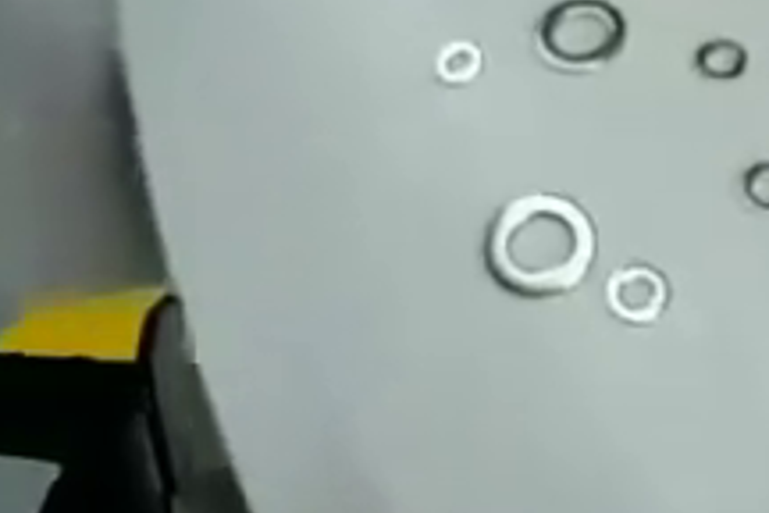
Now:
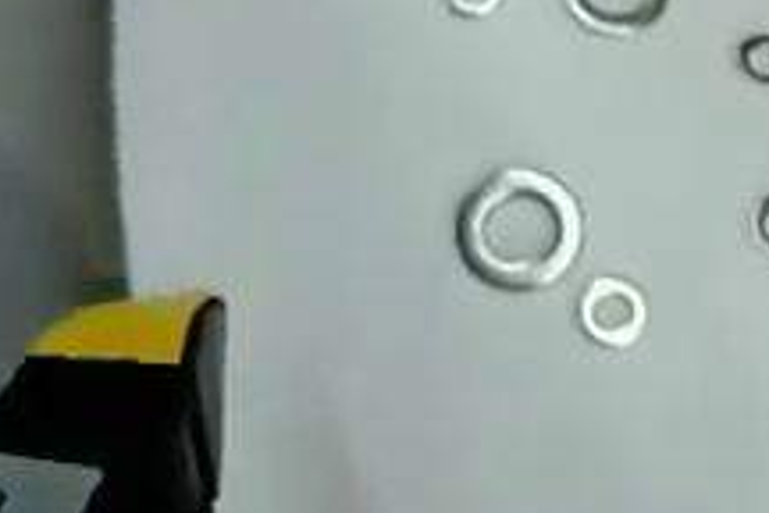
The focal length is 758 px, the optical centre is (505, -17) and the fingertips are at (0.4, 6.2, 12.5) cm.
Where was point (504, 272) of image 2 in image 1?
[532, 282]
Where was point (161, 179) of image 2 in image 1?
[215, 282]
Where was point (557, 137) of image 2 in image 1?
[554, 164]
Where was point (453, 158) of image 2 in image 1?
[468, 201]
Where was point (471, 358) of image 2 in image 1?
[518, 361]
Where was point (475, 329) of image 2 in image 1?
[509, 334]
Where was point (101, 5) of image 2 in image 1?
[126, 152]
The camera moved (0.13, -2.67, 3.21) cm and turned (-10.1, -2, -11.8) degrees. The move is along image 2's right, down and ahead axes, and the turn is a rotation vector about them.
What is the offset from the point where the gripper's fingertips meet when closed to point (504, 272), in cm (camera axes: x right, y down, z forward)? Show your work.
Match in image 1: (532, 282)
Lens distortion: large, but it mostly cancels out here
Without the rotation = (532, 282) rotated by (10.1, 2, 11.8) degrees = (511, 139)
Parallax in y = 139 - 272 = -133 px
Pixels from centre = 139 - (-17) = 156 px
Depth = (focal length · move down - pixels from centre · move ahead) / parallax = (758 · (-2.67) - 156 · 3.21) / (-133) = (-2023.86 - 500.76) / (-133) = -2524.62 / (-133) = 19.0 cm
Right of the camera ≈ 0.0 cm
Down from the camera ≈ 7.6 cm
Offset = (right, down, depth) - fingertips = (0.0, 7.6, 19.0) - (0.4, 6.2, 12.5) = (-0.4, 1.4, 6.5) cm
Would the fingertips close on that exact spot? no
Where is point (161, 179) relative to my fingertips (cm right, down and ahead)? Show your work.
Match in image 1: (215, 282)
Lens distortion: large, but it mostly cancels out here
Without the rotation = (215, 282) rotated by (10.1, 2, 11.8) degrees = (218, 76)
Parallax in y = 76 - 179 = -103 px
Pixels from centre = 76 - (-17) = 93 px
Depth = (focal length · move down - pixels from centre · move ahead) / parallax = (758 · (-2.67) - 93 · 3.21) / (-103) = (-2023.86 - 298.53) / (-103) = -2322.39 / (-103) = 22.5 cm
Right of the camera ≈ -11.3 cm
Down from the camera ≈ 6.4 cm
Offset = (right, down, depth) - fingertips = (-11.3, 6.4, 22.5) - (0.4, 6.2, 12.5) = (-11.7, 0.2, 10.0) cm
Would the fingertips close on that exact spot? no
